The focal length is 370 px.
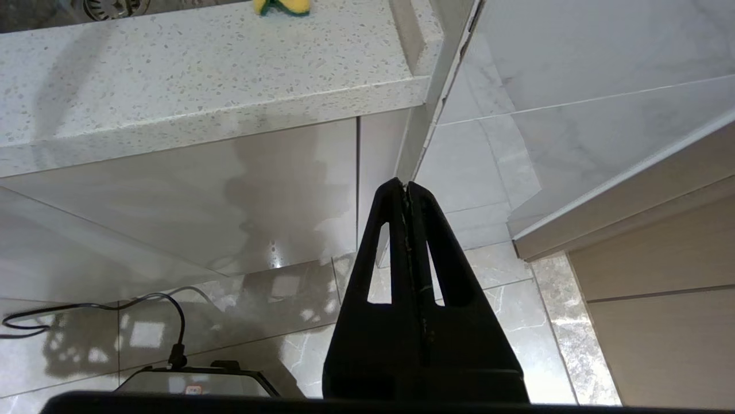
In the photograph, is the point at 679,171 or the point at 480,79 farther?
the point at 679,171

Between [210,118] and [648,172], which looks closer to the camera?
[210,118]

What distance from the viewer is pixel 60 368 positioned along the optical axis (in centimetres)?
94.2

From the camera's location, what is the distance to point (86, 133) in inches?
10.35

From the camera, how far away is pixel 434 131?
0.362 meters

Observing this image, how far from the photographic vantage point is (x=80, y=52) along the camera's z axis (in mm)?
283

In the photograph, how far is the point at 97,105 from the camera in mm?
269

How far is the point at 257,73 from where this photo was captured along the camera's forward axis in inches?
11.03

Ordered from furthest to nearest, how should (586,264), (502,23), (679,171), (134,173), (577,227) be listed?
(586,264) → (577,227) → (679,171) → (134,173) → (502,23)

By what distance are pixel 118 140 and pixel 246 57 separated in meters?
0.115

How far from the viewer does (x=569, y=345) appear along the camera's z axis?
3.558 feet

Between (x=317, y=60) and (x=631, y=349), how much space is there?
1.181m

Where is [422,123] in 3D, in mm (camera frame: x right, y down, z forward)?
(49, -76, 339)

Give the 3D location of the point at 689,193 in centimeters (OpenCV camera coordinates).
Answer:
(51.1, -2.0, 58.2)

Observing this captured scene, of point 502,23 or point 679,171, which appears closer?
point 502,23

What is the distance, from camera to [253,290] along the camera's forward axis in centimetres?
101.7

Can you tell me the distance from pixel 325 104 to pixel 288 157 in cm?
11.1

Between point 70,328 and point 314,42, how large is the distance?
1104 mm

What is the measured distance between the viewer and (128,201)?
0.405 metres

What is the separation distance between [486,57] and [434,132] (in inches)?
3.27

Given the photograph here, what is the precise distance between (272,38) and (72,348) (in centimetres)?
108.8

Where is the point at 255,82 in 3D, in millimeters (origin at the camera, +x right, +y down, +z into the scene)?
(-86, -93, 278)

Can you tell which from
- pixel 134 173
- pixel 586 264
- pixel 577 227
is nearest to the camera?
pixel 134 173
